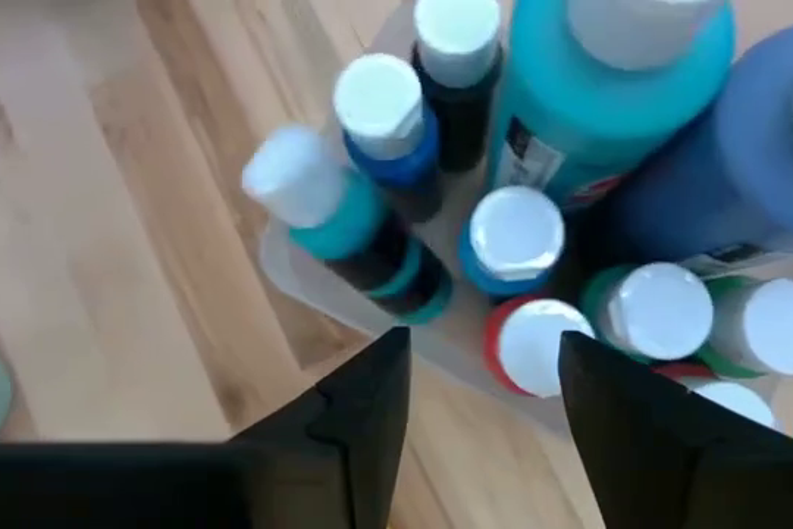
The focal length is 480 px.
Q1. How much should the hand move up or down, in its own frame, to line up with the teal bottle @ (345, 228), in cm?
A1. Up 2.0 cm.

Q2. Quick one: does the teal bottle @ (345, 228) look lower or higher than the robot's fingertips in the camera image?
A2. Higher.

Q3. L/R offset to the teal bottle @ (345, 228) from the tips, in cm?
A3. Left 3.7 cm.

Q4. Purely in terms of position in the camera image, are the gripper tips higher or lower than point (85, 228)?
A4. Lower.

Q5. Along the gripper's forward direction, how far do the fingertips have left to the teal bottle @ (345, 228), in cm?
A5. 2.8 cm.

